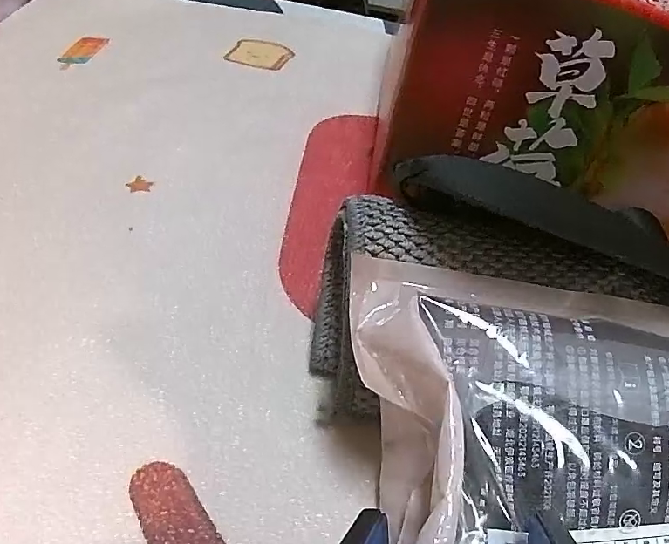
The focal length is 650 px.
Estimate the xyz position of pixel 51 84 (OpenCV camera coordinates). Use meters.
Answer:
(-0.166, -0.112, 0.344)

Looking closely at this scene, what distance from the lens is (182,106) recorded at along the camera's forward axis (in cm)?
34.0

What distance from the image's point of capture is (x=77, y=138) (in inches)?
11.98

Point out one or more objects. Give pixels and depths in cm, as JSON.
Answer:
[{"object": "plastic package", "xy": [649, 422], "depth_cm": 15.1}, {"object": "table", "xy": [30, 265], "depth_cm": 23.4}]

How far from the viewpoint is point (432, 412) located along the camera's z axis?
0.475 feet

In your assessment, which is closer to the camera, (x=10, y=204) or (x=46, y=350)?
(x=46, y=350)

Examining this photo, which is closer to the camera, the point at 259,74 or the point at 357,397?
the point at 357,397

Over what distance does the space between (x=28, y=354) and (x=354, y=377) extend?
112 mm

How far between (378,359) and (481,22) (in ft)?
0.453

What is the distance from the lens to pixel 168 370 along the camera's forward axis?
0.209 meters

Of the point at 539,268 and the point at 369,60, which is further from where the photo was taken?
the point at 369,60

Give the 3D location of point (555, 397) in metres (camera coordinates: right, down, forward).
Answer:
(0.054, 0.030, 0.151)

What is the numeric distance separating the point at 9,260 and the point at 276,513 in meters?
0.147

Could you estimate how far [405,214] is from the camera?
199 mm

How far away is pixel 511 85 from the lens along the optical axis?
0.774ft

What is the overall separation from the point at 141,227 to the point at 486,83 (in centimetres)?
14.7

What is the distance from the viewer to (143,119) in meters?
0.326

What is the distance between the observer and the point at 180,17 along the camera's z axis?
0.446m
